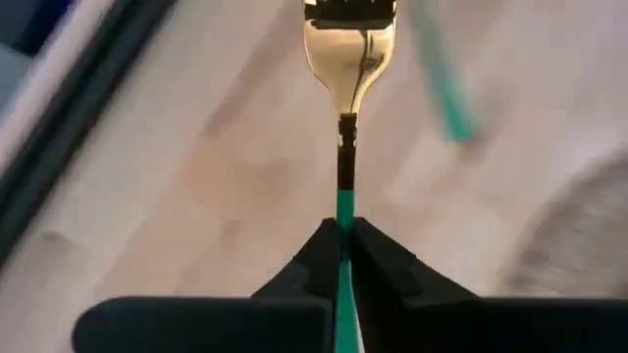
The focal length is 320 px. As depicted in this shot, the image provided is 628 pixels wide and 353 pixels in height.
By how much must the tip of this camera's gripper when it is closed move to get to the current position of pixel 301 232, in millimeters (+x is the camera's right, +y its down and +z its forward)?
(-21, 19, 119)

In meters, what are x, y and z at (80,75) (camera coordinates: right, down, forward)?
(-0.133, -0.059, 0.177)

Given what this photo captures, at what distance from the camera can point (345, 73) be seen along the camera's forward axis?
9.0cm

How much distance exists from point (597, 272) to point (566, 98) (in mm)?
157

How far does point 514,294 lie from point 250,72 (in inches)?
10.83

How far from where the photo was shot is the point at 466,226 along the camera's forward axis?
252 millimetres

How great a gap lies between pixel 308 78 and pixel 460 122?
119 millimetres

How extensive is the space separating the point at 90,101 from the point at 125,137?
0.088 feet

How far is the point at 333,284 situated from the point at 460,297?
0.92 inches

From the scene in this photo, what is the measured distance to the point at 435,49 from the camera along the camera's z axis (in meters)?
0.23

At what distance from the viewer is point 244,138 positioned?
0.697ft

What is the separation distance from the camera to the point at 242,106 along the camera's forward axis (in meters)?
0.21

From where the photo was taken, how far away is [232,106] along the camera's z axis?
0.683 feet

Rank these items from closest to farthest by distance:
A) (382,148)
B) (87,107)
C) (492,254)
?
(87,107)
(382,148)
(492,254)

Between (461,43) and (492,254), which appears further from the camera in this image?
(492,254)

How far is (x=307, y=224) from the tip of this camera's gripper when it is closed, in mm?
120

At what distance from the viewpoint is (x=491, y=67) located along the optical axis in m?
0.24

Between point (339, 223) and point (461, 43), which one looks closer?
point (339, 223)

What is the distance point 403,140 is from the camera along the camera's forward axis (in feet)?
0.77

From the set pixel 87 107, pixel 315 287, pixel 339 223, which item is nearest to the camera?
pixel 315 287

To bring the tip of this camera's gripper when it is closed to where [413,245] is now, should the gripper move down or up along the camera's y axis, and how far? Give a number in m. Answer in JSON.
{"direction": "down", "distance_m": 0.032}

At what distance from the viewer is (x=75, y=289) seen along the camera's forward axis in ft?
0.67

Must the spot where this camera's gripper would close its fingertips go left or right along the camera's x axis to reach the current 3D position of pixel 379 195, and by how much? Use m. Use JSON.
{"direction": "right", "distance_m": 0.036}

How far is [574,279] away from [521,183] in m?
0.10

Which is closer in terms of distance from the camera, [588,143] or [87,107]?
[87,107]

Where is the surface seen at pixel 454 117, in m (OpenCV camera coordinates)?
(0.104, -0.047, 0.238)

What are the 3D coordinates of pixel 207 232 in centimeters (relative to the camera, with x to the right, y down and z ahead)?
(-7.4, 3.6, 21.6)
